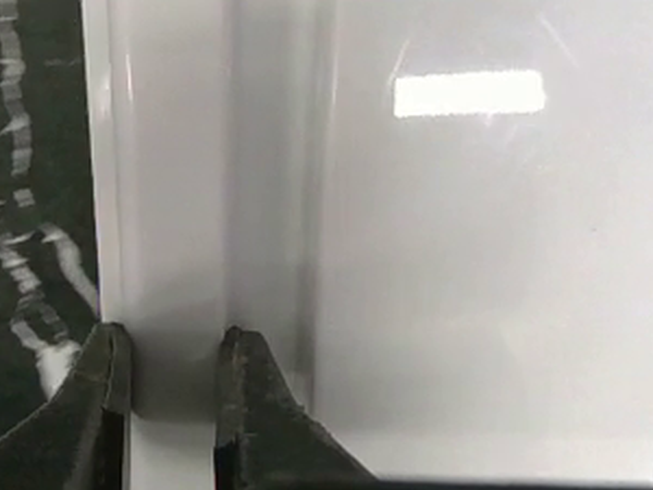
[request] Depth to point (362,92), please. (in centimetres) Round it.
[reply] 15
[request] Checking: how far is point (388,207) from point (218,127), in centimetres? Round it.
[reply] 3
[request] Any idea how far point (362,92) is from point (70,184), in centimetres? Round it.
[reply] 5
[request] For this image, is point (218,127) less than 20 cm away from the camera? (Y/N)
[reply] Y
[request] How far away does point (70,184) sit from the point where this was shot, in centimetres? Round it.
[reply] 16
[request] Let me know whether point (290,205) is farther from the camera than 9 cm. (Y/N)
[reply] Y
